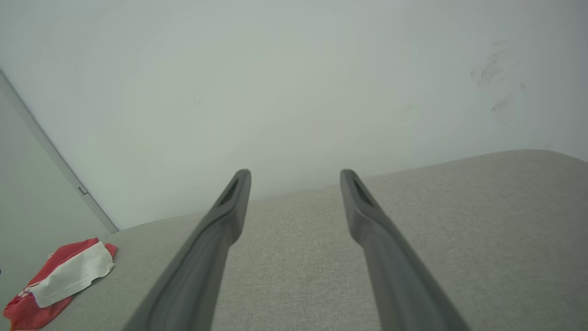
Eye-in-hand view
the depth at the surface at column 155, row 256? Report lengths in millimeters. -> about 429 millimeters
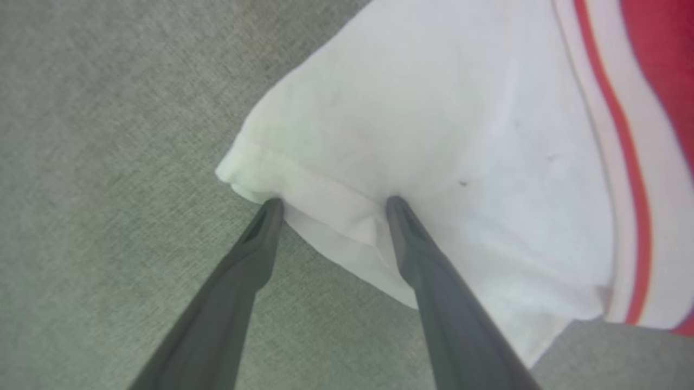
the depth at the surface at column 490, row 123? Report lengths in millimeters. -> about 115 millimeters
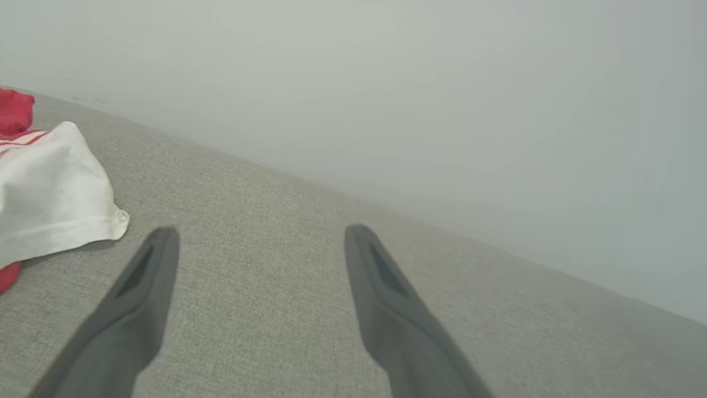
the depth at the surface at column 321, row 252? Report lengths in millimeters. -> about 352 millimeters
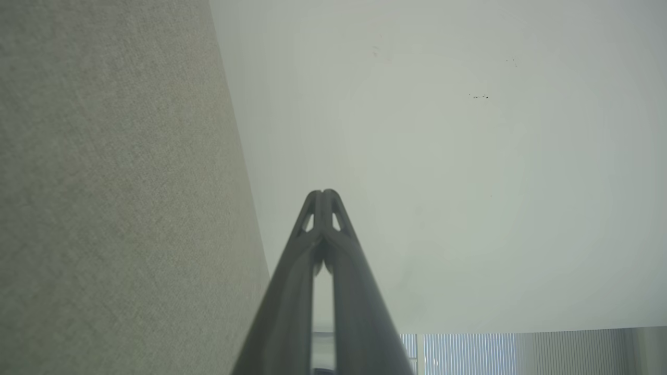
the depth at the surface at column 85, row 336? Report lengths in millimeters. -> about 138 millimeters
